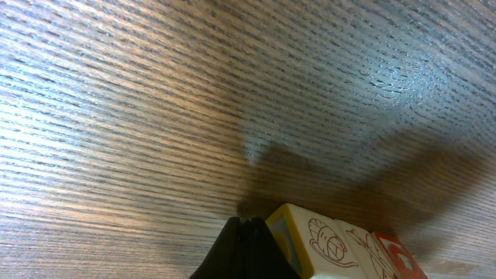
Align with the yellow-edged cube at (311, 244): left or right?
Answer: Right
